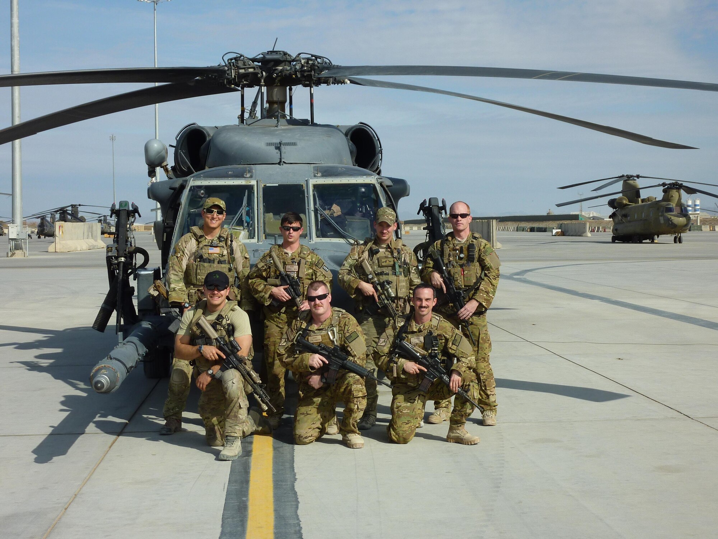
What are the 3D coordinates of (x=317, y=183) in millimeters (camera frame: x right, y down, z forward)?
(-407, -848, 6988)

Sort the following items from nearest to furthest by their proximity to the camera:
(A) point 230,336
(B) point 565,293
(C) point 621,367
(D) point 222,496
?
(D) point 222,496 < (A) point 230,336 < (C) point 621,367 < (B) point 565,293

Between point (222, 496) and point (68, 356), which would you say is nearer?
point (222, 496)

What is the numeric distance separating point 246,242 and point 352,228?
3.37ft

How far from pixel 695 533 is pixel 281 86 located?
20.8 ft

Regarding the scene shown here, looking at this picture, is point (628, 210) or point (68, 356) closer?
point (68, 356)

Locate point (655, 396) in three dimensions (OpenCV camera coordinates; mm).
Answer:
(2631, 1123, 6316)

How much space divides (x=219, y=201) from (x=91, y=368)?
3056 millimetres

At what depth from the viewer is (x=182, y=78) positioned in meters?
7.23

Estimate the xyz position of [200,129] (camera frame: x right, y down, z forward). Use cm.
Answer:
(-190, -168, 852)

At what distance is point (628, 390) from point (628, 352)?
1.92m

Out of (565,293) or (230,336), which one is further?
(565,293)

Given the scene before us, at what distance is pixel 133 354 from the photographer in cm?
513

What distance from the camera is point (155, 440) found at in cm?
523

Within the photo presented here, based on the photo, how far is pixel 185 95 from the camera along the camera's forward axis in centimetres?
765

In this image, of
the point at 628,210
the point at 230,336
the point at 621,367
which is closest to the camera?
the point at 230,336

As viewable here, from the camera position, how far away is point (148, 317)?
618cm

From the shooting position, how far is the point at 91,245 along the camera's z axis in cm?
3841

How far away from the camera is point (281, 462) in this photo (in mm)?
4711

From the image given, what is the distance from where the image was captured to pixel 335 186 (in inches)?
275

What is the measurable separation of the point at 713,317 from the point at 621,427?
6470mm

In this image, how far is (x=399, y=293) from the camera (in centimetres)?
571

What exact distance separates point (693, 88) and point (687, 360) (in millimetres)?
3514
